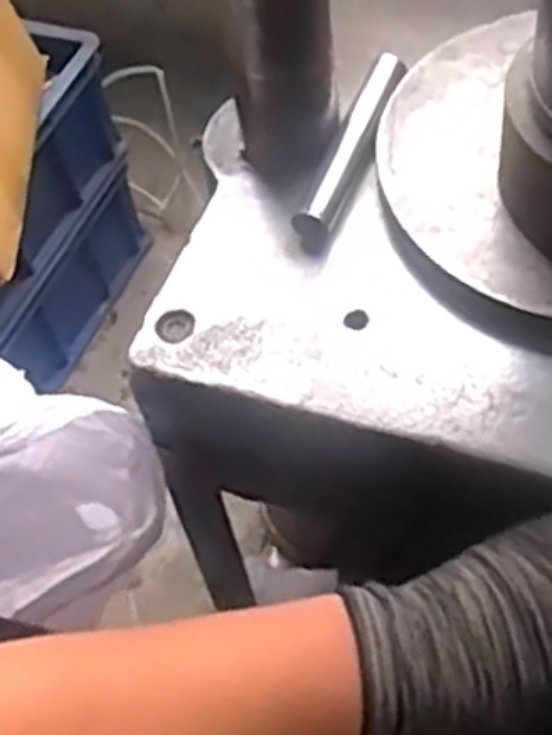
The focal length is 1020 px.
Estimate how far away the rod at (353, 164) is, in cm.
64.6
